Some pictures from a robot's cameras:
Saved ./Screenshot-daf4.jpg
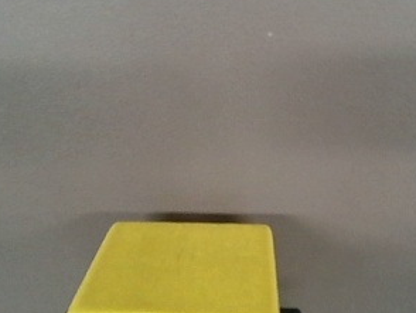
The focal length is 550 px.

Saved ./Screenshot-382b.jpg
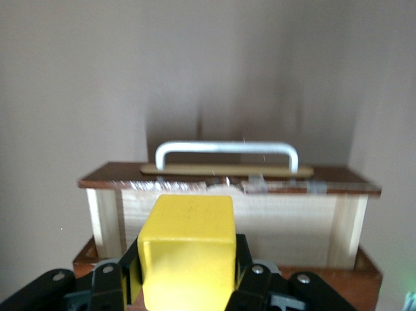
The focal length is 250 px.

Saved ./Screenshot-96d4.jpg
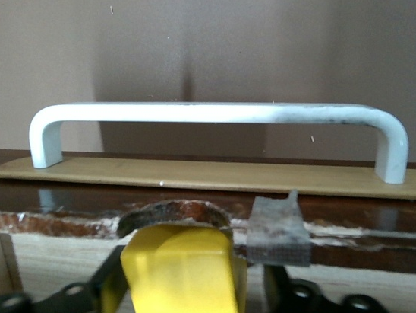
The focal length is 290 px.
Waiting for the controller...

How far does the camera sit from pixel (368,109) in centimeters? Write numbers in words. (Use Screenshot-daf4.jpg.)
seventeen centimetres
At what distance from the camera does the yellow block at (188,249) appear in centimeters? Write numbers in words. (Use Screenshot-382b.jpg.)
thirteen centimetres
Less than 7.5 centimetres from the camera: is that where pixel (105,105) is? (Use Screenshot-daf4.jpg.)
nope
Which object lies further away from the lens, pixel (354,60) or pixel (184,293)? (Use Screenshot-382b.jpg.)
pixel (354,60)
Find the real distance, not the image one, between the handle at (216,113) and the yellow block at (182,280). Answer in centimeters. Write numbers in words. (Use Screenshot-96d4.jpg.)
seven centimetres
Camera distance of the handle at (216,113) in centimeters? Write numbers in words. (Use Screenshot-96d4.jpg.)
twelve centimetres
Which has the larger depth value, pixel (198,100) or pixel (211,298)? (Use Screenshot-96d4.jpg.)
pixel (198,100)
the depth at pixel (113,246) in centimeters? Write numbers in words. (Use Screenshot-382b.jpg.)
thirty-four centimetres
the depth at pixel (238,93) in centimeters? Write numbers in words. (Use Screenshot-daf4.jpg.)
seventeen centimetres
